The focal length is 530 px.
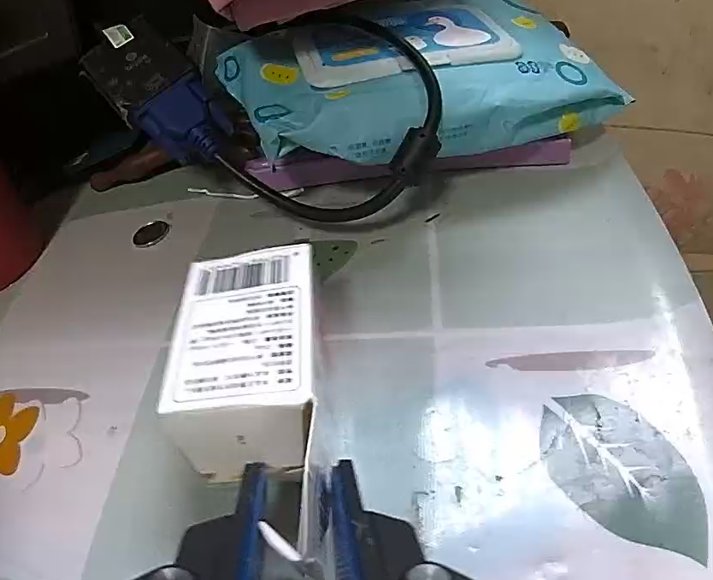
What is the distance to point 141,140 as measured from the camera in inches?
11.08

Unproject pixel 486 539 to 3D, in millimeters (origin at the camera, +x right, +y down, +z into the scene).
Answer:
(34, 61, 119)

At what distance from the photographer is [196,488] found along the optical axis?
142 mm

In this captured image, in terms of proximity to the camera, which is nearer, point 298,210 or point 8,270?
point 298,210

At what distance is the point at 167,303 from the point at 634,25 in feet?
1.10

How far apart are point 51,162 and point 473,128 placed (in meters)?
0.27

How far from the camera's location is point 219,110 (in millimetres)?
219

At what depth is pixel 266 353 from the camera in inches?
4.96

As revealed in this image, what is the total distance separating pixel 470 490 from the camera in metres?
0.13

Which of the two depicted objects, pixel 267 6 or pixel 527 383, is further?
pixel 267 6

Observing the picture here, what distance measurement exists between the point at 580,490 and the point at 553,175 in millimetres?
147

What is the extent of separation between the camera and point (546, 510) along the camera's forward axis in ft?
0.40

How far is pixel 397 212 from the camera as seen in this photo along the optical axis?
0.22 metres

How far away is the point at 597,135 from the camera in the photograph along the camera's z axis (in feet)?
0.78

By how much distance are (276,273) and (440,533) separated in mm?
84

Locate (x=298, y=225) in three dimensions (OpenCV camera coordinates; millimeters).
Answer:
(-25, -28, 229)

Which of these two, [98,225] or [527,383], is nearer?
[527,383]
